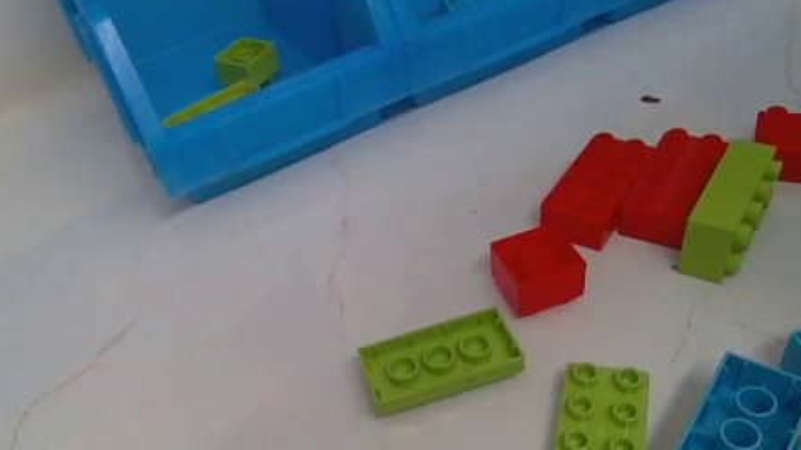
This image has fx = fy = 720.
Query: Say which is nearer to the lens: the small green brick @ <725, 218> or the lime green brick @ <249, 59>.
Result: small green brick
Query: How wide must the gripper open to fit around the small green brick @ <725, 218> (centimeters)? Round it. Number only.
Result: 3
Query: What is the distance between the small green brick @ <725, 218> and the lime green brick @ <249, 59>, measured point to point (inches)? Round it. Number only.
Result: 13
